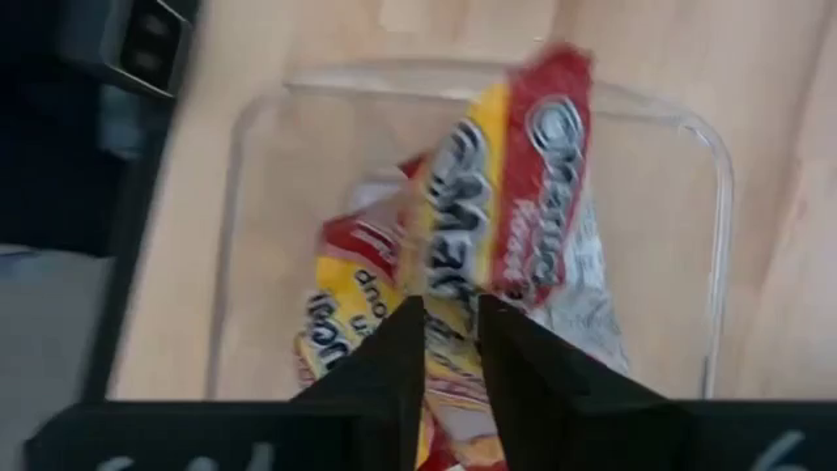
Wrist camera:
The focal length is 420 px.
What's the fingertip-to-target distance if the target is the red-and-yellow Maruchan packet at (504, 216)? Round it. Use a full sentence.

From the fingertips, the distance to the red-and-yellow Maruchan packet at (504, 216) comes to 1 in.

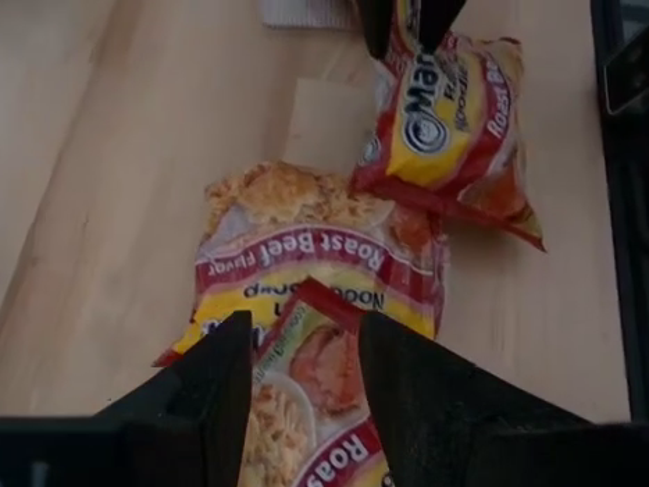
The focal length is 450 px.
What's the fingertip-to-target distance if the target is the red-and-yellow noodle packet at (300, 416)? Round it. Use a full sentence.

From the fingertips, the distance to the red-and-yellow noodle packet at (300, 416) comes to 4 in.

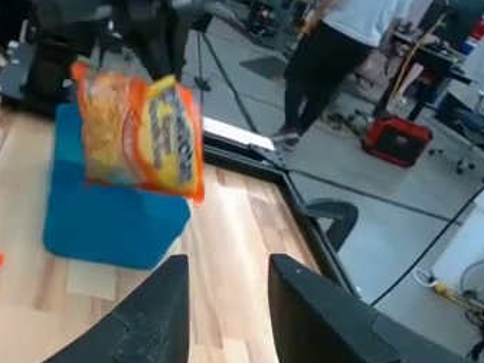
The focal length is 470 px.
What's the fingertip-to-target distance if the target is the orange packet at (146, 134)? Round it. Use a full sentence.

From the fingertips, the distance to the orange packet at (146, 134) comes to 10 in.

